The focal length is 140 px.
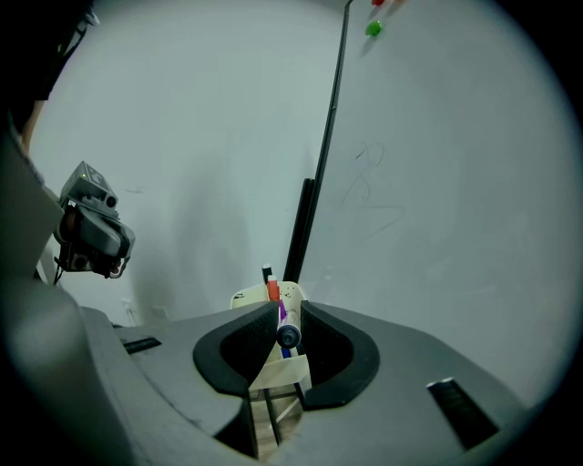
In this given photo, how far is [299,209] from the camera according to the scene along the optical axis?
0.711 ft

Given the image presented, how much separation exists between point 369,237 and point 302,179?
564mm

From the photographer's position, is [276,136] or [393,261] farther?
[276,136]

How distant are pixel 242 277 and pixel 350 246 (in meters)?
0.65

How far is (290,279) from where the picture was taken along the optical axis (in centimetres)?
23.4

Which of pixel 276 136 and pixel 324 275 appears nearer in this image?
pixel 324 275

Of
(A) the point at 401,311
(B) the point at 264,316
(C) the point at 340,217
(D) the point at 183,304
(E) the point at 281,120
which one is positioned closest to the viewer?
(A) the point at 401,311

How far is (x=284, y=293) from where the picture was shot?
19.7 cm

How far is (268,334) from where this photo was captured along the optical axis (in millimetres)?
89

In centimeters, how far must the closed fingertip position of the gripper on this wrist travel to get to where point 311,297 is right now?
7.8

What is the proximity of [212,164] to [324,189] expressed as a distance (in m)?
0.53

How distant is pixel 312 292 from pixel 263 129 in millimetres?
626

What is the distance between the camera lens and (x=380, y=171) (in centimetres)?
9.1

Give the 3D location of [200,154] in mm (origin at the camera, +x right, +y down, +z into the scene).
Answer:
(-368, -320, 456)

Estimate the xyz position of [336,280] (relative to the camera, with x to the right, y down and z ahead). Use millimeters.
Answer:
(45, 48, 129)

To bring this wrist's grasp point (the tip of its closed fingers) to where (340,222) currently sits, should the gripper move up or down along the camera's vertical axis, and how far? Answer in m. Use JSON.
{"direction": "up", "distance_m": 0.063}

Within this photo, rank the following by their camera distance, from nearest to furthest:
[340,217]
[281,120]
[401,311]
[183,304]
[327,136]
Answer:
[401,311] → [340,217] → [327,136] → [281,120] → [183,304]

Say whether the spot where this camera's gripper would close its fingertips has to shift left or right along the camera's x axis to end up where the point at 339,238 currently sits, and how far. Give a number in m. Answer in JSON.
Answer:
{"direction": "right", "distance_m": 0.055}

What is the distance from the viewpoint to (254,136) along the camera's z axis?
49.7 centimetres

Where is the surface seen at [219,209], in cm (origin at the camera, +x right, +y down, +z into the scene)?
(-30.7, -9.8, 54.2)

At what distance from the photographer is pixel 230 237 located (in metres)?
0.59

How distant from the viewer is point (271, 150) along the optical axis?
1.747 feet

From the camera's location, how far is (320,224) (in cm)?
17.5

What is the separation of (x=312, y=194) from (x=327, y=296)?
5.40 inches

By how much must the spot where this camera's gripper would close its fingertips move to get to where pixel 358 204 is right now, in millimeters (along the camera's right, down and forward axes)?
(66, -78, 7)

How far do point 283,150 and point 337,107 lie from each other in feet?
1.47
